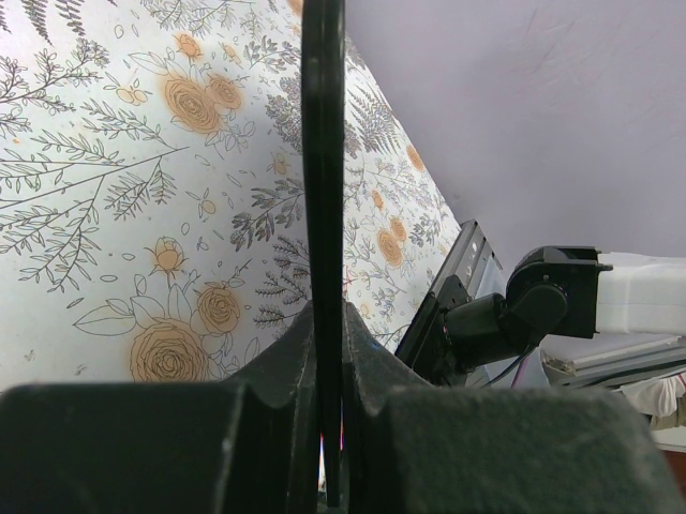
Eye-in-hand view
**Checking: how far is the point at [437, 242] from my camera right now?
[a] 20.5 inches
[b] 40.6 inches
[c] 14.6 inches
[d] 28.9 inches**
[a] 20.5 inches

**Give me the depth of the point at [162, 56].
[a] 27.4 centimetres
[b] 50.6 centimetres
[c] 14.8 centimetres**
[a] 27.4 centimetres

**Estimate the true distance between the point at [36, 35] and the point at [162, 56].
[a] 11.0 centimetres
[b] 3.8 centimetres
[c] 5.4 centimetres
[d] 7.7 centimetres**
[d] 7.7 centimetres

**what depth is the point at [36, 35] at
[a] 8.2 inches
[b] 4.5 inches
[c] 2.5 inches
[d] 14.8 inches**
[a] 8.2 inches

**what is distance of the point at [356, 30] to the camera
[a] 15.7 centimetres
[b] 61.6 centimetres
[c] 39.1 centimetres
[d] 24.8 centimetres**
[b] 61.6 centimetres

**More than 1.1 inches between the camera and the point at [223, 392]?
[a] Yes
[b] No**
[a] Yes

